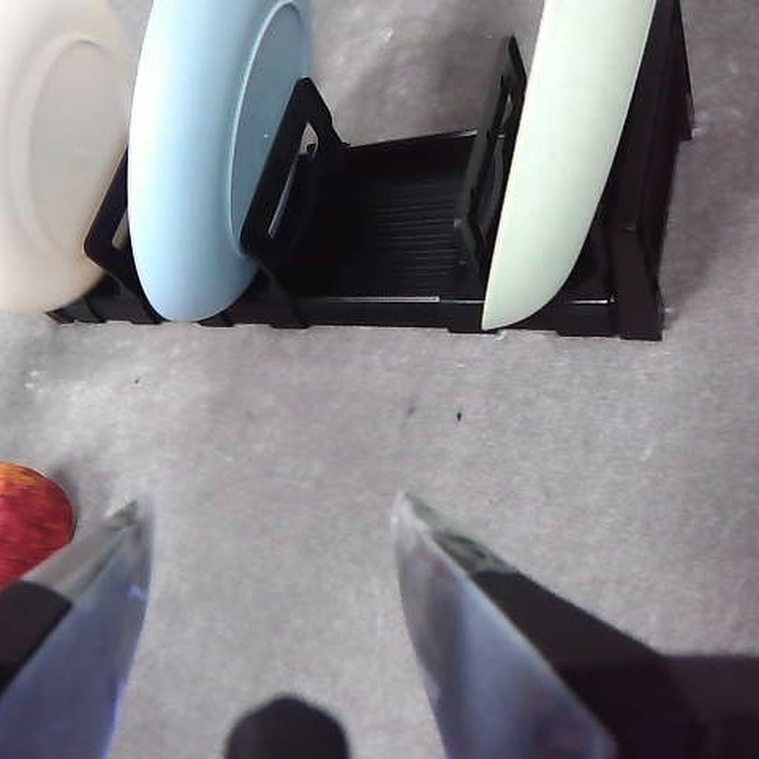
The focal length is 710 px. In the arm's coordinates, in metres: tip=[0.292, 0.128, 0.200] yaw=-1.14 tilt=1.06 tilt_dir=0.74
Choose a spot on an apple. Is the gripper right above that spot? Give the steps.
Apple: at (0, 524)
Going straight down, the gripper lands at: (508, 703)
Error right in the image ≈ -0.238 m
Error up in the image ≈ 0.097 m
Image right, in the arm's axes = (cos(yaw), sin(yaw)) = (cos(-1.14), sin(-1.14)) = (0.418, -0.909)
Image up, in the arm's axes = (-sin(yaw), cos(yaw)) = (0.909, 0.418)
Move = error right · image right + error up · image up = -0.238 · (0.418, -0.909) + 0.097 · (0.909, 0.418) = (-0.011, 0.257) m
New position = tip + move = (0.292, 0.128) + (-0.011, 0.257) = (0.281, 0.385) m
Length of the move = √((-0.011)² + 0.257²) = 0.257 m
Lined up (within 0.02 m)? 0.257 ≥ 0.02, so no
